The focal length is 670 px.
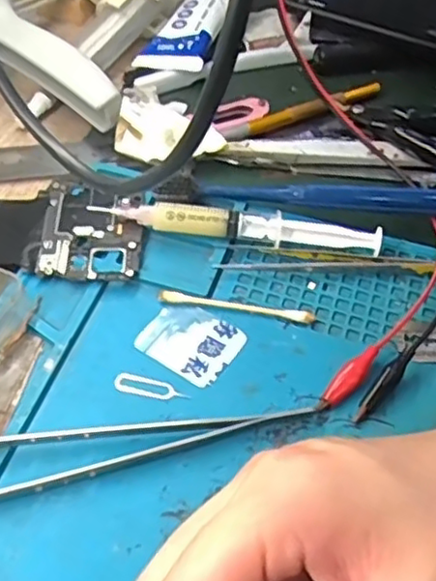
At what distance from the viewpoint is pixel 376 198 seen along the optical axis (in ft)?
1.108

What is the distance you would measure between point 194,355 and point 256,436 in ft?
0.152

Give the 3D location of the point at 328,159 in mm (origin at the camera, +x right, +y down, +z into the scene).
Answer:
(61, -72, 370)

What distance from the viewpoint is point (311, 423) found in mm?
276

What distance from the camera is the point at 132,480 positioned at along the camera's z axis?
25.9 cm

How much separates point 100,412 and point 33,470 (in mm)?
34

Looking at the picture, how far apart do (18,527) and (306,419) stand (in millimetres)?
118

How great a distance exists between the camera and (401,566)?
16.3 centimetres

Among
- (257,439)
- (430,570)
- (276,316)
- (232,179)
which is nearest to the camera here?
(430,570)

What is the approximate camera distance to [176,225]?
326mm

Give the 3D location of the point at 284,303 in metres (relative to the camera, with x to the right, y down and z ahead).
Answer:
(0.031, 0.006, 0.315)

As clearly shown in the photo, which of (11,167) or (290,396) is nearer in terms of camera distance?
(290,396)

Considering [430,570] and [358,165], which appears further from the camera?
[358,165]

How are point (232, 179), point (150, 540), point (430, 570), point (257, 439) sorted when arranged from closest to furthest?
1. point (430, 570)
2. point (150, 540)
3. point (257, 439)
4. point (232, 179)

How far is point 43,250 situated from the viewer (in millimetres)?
324

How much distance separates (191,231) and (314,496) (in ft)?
0.591

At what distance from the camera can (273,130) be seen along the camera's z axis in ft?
1.308

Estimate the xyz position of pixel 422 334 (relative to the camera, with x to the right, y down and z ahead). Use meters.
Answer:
(0.092, 0.020, 0.303)

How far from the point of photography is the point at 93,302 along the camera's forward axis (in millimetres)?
307

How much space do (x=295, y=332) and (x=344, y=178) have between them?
11.4 cm

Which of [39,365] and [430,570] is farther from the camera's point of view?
[39,365]

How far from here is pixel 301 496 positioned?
0.561ft

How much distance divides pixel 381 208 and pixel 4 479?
21.5 centimetres
